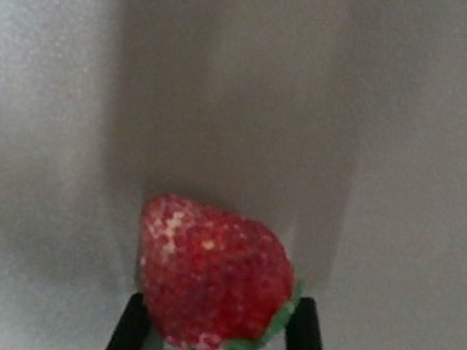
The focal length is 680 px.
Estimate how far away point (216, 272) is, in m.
0.13
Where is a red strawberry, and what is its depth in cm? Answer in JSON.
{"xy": [209, 272], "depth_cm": 13.1}
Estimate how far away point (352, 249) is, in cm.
15.8
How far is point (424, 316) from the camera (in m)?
0.17
